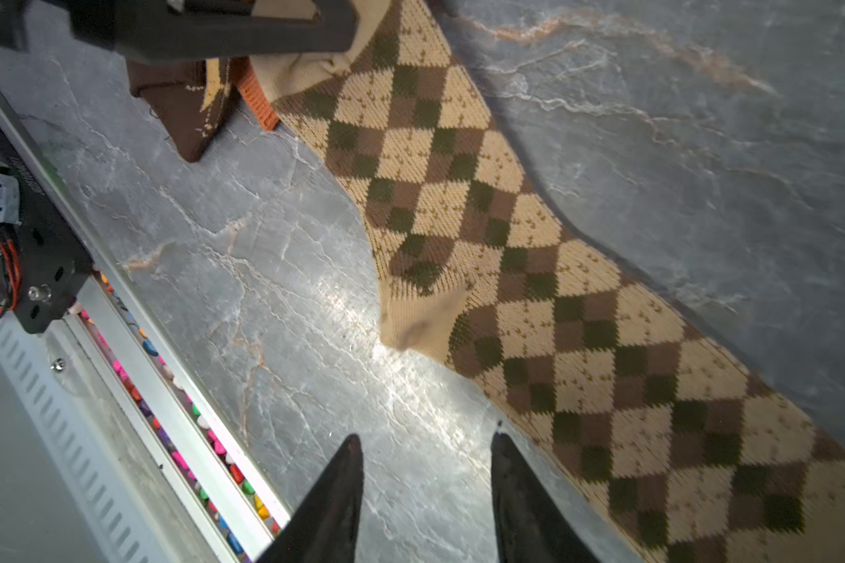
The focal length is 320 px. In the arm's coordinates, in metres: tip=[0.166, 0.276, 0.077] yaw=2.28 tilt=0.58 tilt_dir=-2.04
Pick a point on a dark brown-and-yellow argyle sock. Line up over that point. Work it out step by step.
Dark brown-and-yellow argyle sock: at (693, 456)
Going straight down, the gripper lands at: (457, 393)
Offset right in the picture ≈ 0.096 m
Offset up in the picture ≈ -0.014 m
Picture right, in the arm's axes = (cos(yaw), sin(yaw)) = (cos(2.28), sin(2.28)) = (-0.651, 0.759)
Picture up, in the arm's axes = (-sin(yaw), cos(yaw)) = (-0.759, -0.651)
Move = offset right × picture right + offset up × picture up = 0.096 × (-0.651, 0.759) + (-0.014) × (-0.759, -0.651) = (-0.052, 0.082) m
Target = tip + move = (0.166, 0.276) + (-0.052, 0.082) = (0.114, 0.358) m
Length of the move = √((-0.052)² + 0.082²) = 0.097 m
Lined up to begin with (within 0.02 m)? 0.097 ≥ 0.02, so no
